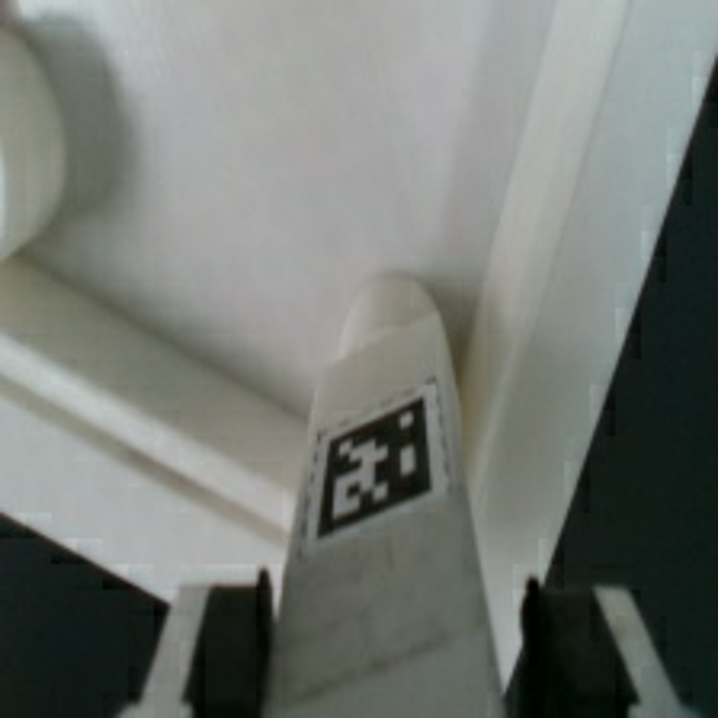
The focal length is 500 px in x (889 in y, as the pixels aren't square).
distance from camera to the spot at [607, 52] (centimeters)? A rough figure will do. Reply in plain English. The z-distance from the camera to the spot at [607, 52] is 11 cm.
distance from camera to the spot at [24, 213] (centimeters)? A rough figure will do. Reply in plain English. The z-distance from the camera to the spot at [24, 213] is 13 cm.
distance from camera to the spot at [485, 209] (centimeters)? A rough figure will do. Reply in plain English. The z-distance from the camera to the spot at [485, 209] is 14 cm.
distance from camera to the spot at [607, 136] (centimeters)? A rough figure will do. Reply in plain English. The z-distance from the camera to the spot at [607, 136] is 11 cm.
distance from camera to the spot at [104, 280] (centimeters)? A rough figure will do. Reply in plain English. The z-distance from the camera to the spot at [104, 280] is 15 cm.
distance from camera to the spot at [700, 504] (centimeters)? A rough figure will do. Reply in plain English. The z-distance from the camera to the spot at [700, 504] is 16 cm.
